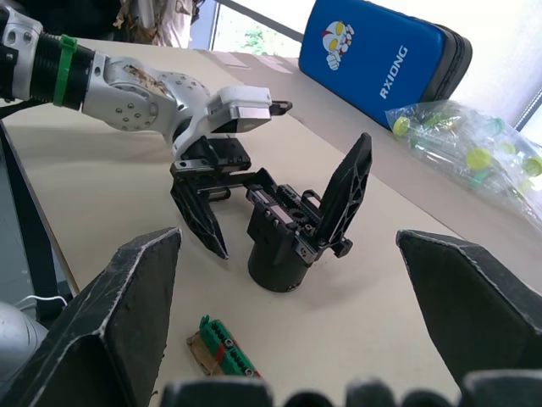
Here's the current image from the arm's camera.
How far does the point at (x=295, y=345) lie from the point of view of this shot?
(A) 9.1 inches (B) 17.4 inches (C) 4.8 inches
(A) 9.1 inches
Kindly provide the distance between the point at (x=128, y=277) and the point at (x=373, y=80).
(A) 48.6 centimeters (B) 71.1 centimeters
(B) 71.1 centimeters
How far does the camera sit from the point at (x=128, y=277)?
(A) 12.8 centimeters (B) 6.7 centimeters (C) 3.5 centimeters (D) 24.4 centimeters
(B) 6.7 centimeters
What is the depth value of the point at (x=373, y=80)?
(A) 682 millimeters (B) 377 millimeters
(A) 682 millimeters
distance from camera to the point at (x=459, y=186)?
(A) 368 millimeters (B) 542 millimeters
(B) 542 millimeters
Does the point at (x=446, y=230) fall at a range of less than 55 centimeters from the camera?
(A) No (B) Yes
(B) Yes
